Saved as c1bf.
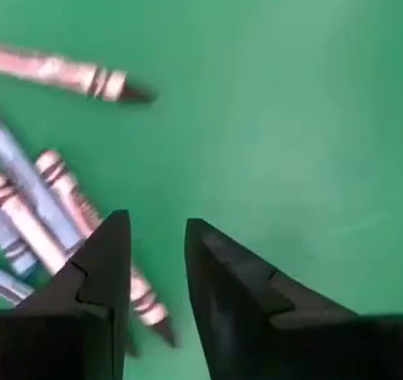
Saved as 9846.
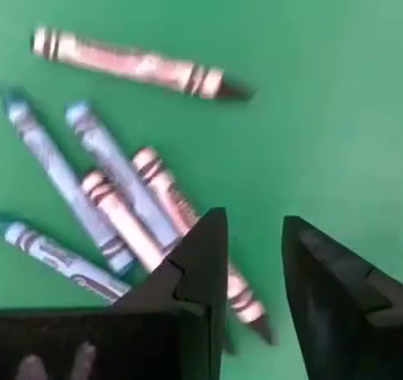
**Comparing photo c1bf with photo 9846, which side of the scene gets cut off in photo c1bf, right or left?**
left

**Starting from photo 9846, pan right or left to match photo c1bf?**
right

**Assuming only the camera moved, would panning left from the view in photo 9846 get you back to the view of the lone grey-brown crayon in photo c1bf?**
no

